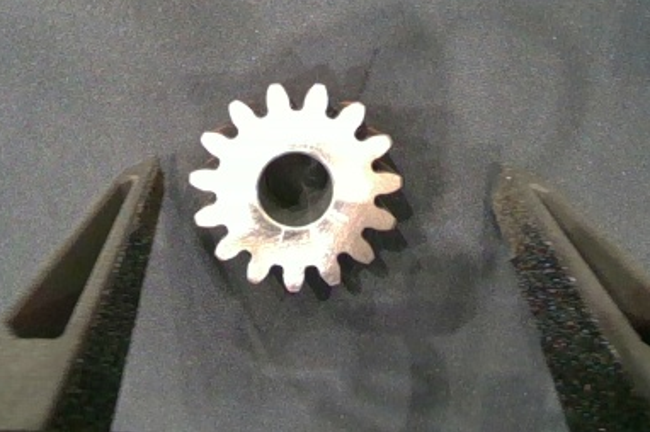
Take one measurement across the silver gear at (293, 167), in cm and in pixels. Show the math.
Physical span ≈ 3.5 cm
Edge pixels: (281, 86), (308, 266)
Span in pixels = √((308 − 281)² + (266 − 86)²) = 182 px
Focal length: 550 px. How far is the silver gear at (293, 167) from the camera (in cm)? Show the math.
Distance = focal length × physical span / span in pixels = 550 × 3.5 / 182 = 10.6 cm
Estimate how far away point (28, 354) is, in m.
0.072
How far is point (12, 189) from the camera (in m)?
0.135
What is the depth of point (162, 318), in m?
0.141
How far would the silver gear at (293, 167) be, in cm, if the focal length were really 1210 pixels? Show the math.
Distance = focal length × physical span / span in pixels = 1210 × 3.5 / 182 = 23.3 cm
